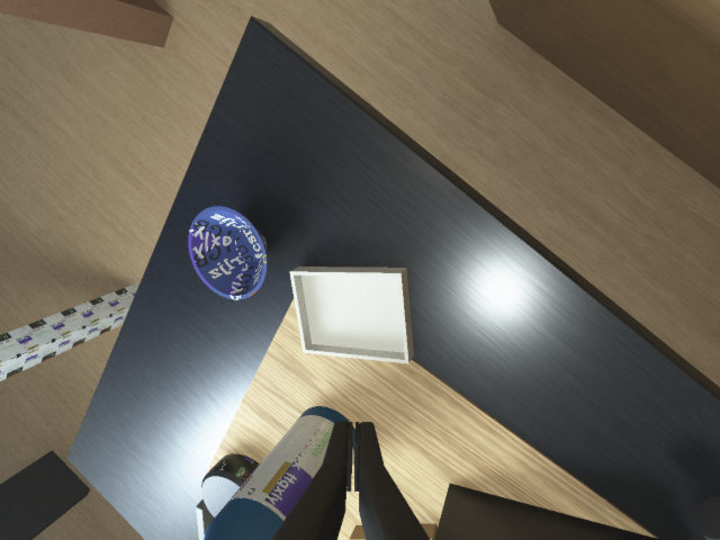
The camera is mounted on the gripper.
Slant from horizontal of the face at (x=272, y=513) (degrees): 89
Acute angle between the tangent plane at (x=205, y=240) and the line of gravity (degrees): 34
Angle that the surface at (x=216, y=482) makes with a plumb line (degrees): 89
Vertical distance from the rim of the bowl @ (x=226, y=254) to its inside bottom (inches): 1.2
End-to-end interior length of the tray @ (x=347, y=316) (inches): 3.7
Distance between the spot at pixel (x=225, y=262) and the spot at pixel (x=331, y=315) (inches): 4.3
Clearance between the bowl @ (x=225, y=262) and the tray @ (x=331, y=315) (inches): 0.8
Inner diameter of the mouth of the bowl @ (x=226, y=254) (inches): 3.0
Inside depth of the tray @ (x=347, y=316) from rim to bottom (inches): 0.5
